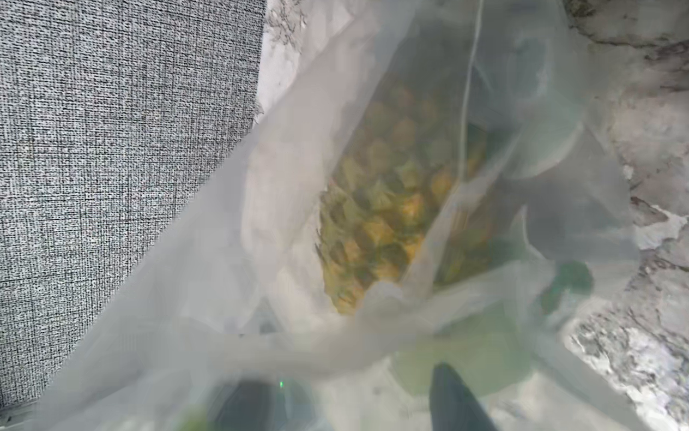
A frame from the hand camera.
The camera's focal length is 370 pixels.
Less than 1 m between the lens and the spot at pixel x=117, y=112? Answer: Yes.
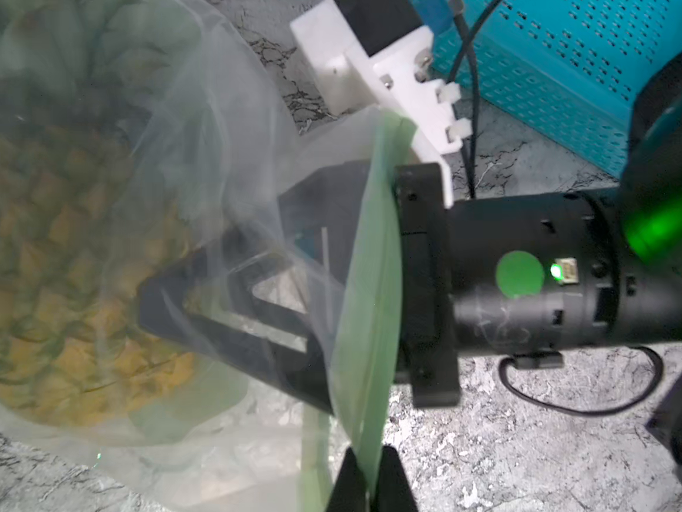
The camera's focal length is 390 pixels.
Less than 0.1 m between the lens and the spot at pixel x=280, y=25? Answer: No.
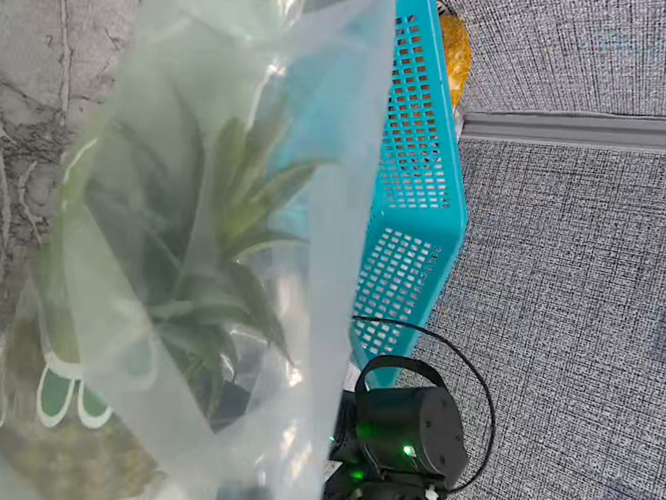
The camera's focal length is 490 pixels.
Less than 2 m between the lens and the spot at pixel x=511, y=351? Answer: Yes.
